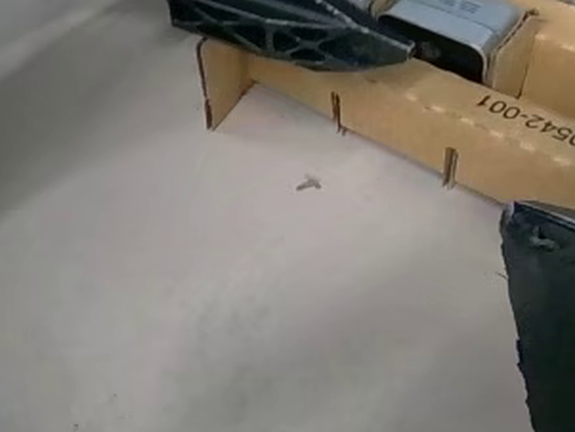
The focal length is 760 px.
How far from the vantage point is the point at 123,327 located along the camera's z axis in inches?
10.17

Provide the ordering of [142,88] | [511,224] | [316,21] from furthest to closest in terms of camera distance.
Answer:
[142,88] > [316,21] > [511,224]

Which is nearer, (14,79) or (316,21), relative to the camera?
(316,21)

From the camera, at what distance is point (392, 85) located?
10.04 inches

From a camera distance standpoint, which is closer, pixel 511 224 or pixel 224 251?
pixel 511 224

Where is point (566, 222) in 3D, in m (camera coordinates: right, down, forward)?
(0.031, 0.001, 0.093)

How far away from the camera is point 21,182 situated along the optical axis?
0.295 m

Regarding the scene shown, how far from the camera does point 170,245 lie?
10.79 inches

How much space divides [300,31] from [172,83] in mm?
91

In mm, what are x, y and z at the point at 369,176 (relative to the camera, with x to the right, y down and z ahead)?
(29, -14, 282)

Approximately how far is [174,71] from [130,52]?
2.5 cm

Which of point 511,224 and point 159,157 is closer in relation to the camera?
point 511,224

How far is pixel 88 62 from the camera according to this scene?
0.327 m

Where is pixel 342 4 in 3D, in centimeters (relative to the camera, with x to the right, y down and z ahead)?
(1.7, -6.6, 24.1)

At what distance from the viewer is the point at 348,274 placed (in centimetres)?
26.3

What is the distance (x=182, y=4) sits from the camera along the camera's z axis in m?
0.251

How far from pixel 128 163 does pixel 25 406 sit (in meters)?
0.101

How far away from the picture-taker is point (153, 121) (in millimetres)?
306

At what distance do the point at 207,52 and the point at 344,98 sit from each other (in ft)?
0.168

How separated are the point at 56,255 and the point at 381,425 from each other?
12.8cm

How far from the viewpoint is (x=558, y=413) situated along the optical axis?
0.302 feet

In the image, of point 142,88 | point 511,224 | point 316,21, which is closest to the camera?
point 511,224

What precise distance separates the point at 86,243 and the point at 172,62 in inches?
3.67
